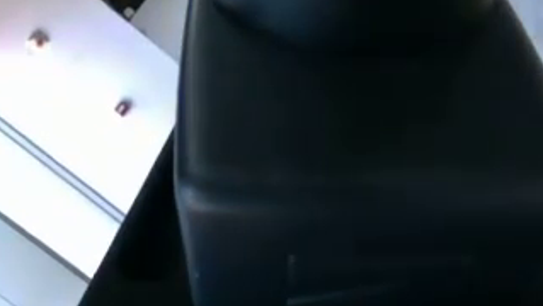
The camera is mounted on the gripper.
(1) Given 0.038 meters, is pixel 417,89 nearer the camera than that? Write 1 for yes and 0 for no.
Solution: 0
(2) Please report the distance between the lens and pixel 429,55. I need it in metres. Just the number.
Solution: 0.061
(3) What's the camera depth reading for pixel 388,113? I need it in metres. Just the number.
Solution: 0.056
